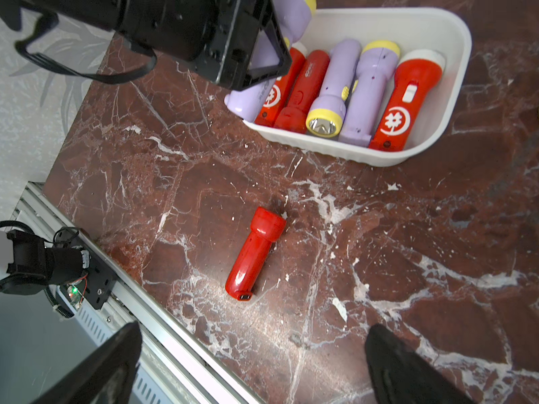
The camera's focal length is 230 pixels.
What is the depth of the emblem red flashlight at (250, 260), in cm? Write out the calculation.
Actual span ≈ 11.8 cm
Edge pixels: (233, 297), (273, 213)
Span in the image = √((273 - 233)² + (297 - 213)²) = 93 px
Distance from the camera = focal length · actual span / span in the image = 230 · 11.8 / 93 = 29.2 cm
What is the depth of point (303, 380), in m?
0.288
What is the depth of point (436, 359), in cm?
24.6
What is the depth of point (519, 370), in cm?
22.2
